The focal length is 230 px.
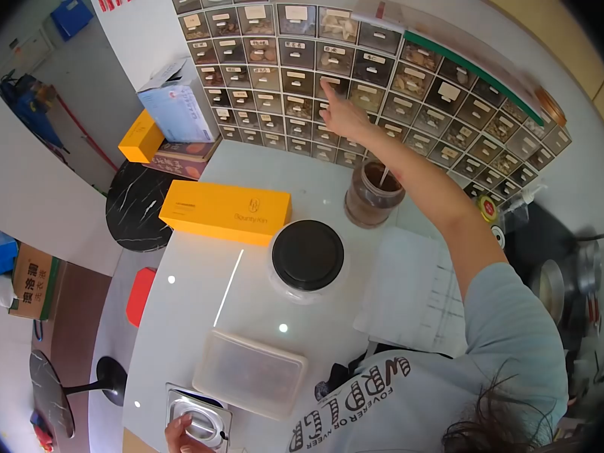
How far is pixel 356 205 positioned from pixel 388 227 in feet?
0.493

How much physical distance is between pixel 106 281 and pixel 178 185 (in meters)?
1.568

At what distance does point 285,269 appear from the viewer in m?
0.375

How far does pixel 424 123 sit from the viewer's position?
0.447 m

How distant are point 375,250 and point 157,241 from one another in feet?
2.360

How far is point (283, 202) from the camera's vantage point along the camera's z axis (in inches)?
21.18

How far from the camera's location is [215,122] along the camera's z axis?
0.638m

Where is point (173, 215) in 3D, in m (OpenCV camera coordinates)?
(-0.327, -0.031, 0.525)

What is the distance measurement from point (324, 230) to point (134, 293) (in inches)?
37.14

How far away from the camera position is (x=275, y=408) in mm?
392

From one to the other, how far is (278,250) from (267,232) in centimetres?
13.8

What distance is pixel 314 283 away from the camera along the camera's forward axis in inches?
14.58

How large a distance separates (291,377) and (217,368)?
0.162 metres

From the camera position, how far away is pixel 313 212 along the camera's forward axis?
2.046 ft

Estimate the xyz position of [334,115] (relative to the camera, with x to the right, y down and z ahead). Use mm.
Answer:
(61, -204, 386)

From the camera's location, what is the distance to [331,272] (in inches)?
14.65

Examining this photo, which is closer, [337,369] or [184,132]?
[337,369]

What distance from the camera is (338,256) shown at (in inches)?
15.02

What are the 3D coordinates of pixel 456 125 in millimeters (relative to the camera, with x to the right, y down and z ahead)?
(396, -260, 454)
